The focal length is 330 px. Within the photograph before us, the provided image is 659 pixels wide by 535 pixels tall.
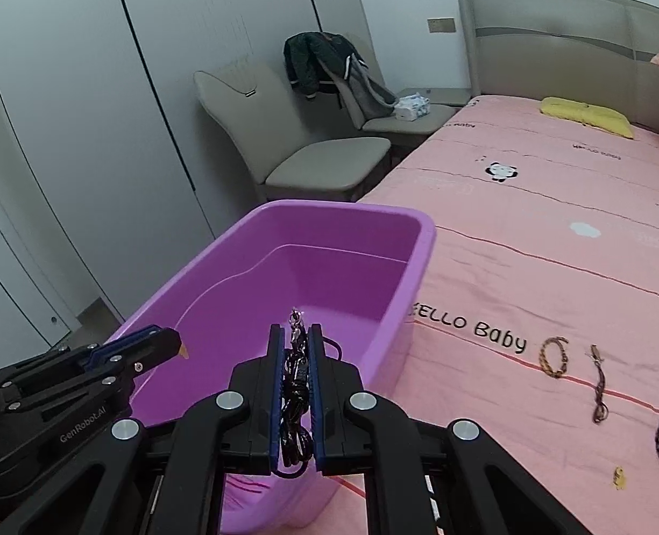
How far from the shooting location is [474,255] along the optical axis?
559mm

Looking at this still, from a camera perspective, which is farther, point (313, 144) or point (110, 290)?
point (313, 144)

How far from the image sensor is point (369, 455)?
0.067m

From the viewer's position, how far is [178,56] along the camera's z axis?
94.7cm

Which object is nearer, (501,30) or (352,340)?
(352,340)

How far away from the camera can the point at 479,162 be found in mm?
847

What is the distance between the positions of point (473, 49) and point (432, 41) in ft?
1.267

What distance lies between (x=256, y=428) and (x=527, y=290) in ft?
1.718

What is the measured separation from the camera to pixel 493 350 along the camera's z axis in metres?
0.405

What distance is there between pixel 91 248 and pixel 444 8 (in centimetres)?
213.3

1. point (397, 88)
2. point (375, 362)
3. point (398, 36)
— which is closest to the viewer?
point (375, 362)

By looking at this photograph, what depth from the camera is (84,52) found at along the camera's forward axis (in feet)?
2.221

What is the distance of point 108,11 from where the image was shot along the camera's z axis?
671 mm

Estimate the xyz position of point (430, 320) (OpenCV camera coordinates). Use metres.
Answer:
(0.151, 0.078, 0.471)

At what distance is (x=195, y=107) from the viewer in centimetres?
107.8

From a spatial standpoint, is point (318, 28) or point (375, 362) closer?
point (375, 362)

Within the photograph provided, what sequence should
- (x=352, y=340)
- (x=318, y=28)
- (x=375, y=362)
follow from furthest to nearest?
1. (x=318, y=28)
2. (x=352, y=340)
3. (x=375, y=362)

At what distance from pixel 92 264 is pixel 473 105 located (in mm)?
1719

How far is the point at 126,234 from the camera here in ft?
3.347

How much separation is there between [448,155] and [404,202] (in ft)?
1.030

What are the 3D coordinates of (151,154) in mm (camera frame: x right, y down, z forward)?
(-627, -407, 1006)

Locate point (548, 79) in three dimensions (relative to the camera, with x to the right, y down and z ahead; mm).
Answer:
(1098, -890, 1151)

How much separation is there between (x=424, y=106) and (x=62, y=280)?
193.7 cm
